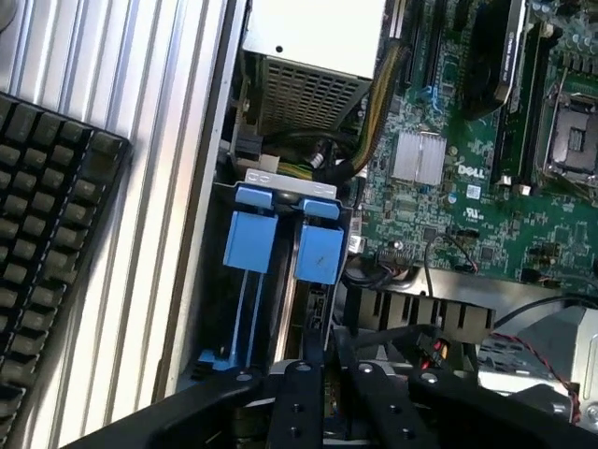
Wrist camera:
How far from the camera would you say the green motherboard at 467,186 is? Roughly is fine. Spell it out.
thirteen inches
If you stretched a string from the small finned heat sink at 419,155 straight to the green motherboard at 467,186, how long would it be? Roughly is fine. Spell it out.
two inches
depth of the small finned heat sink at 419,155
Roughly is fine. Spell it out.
thirteen inches
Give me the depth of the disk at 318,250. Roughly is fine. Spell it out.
seven inches
